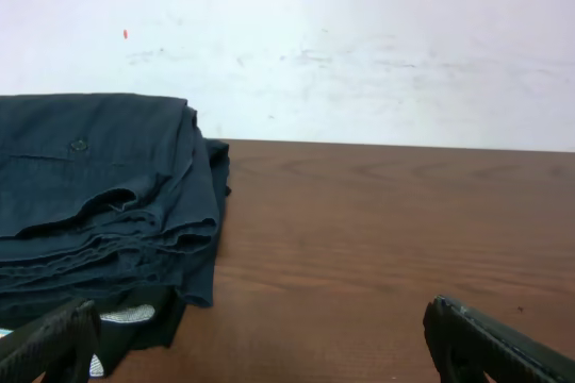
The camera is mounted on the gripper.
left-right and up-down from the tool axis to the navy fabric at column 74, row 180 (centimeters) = 16.7 left, 5.2 down
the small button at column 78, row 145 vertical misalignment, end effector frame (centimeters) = 3.3 down
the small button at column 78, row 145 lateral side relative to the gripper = left
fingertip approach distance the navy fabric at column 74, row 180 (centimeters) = 20.4
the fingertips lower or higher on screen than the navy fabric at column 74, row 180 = lower
